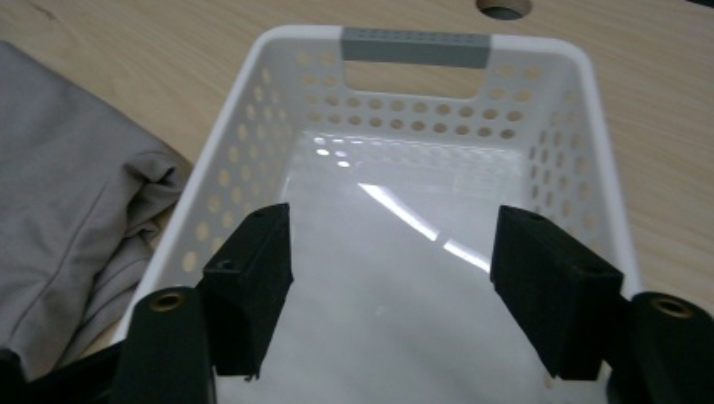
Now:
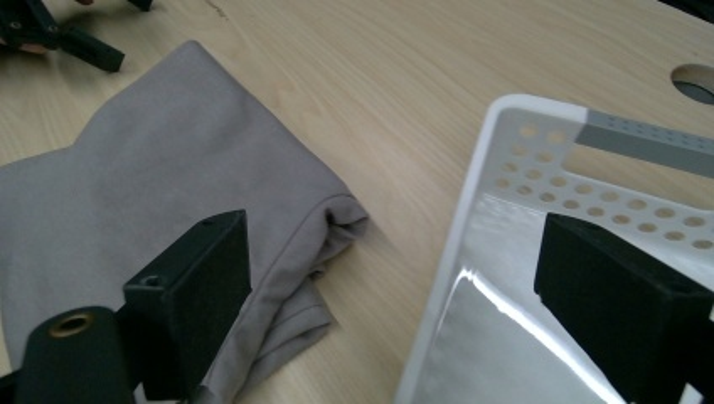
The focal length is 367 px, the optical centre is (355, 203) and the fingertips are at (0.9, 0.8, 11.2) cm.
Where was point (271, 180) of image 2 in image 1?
[97, 159]
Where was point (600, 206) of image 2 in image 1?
[397, 117]
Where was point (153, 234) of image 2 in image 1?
out of view
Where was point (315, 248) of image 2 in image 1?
[122, 203]
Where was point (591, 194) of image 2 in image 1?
[384, 107]
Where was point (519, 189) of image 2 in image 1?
[330, 118]
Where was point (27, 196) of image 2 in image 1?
out of view
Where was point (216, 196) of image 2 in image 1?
[37, 183]
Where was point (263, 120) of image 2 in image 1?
[91, 107]
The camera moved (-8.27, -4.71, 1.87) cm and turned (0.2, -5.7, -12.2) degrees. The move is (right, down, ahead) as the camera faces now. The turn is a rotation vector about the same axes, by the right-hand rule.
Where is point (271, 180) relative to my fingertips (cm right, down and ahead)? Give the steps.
Match in image 1: (97, 159)
Lens distortion: small
Corrected for the turn = (97, 159) rotated by (-0.2, 5.7, 12.2) degrees = (162, 116)
Parallax in x = 162 - 271 = -109 px
Pixels from centre = 162 - 355 = -193 px
Depth = (focal length * move right - pixels from centre * move ahead) / parallax = (367 * (-8.27) - (-193) * 1.87) / (-109) = (-3035.09 - (-360.91)) / (-109) = -2674.18 / (-109) = 24.5 cm
Right of the camera = (x - centre x) * depth / focal length = (271 - 355) * 24.5 / 367 = -5.6 cm
Down from the camera = (y - centre y) * depth / focal length = (180 - 203) * 24.5 / 367 = -1.5 cm
From the fingertips = (right, down, depth) - fingertips = (-5.6, -1.5, 24.5) - (0.9, 0.8, 11.2) = (-6.5, -2.3, 13.3) cm
Between the fingers? no
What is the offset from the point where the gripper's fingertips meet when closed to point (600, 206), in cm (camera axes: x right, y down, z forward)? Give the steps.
Match in image 1: (397, 117)
Lens distortion: small
Corrected for the turn = (397, 117) rotated by (-0.2, 5.7, 12.2) degrees = (452, 132)
Parallax in x = 452 - 600 = -148 px
Pixels from centre = 452 - 355 = 97 px
Depth = (focal length * move right - pixels from centre * move ahead) / parallax = (367 * (-8.27) - 97 * 1.87) / (-148) = (-3035.09 - 181.39) / (-148) = -3216.48 / (-148) = 21.7 cm
Right of the camera = (x - centre x) * depth / focal length = (600 - 355) * 21.7 / 367 = 14.5 cm
Down from the camera = (y - centre y) * depth / focal length = (206 - 203) * 21.7 / 367 = 0.2 cm
From the fingertips = (right, down, depth) - fingertips = (14.5, 0.2, 21.7) - (0.9, 0.8, 11.2) = (13.6, -0.6, 10.5) cm
Between the fingers? no
